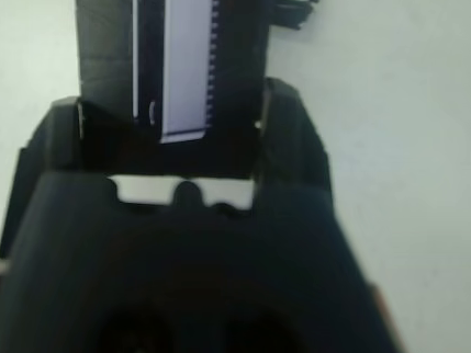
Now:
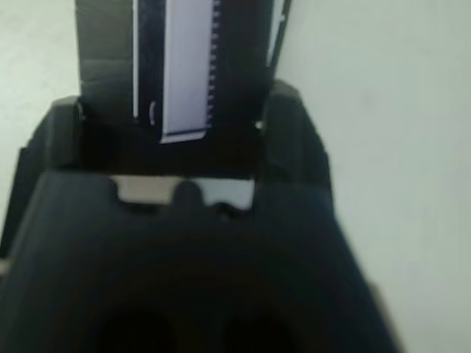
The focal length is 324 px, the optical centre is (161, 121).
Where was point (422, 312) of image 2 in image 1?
[469, 195]
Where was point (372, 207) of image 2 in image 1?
[418, 110]
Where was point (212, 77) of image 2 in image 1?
moved
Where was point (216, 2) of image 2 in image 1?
moved
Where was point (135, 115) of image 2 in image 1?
moved
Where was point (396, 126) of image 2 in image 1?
[442, 39]
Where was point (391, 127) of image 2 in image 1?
[436, 41]
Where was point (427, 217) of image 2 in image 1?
out of view
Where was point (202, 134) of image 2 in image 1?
moved
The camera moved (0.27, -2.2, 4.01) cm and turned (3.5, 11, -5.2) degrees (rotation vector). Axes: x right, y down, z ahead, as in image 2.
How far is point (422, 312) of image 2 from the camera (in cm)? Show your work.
In image 1: (469, 195)
Lens distortion: too large to triangulate
Depth by eye ≈ 12.7 cm
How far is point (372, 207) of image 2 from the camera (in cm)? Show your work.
In image 1: (418, 110)
Lens distortion: small
Without the rotation = (418, 110) rotated by (-3.5, -11, 5.2) degrees = (329, 148)
Shift in y = 148 - 207 = -59 px
Pixels from centre = 148 - 121 = 27 px
Depth = (focal length * move down - pixels from centre * move ahead) / shift = (324 * (-2.2) - 27 * 4.01) / (-59) = (-712.8 - 108.27) / (-59) = -821.07 / (-59) = 13.9 cm
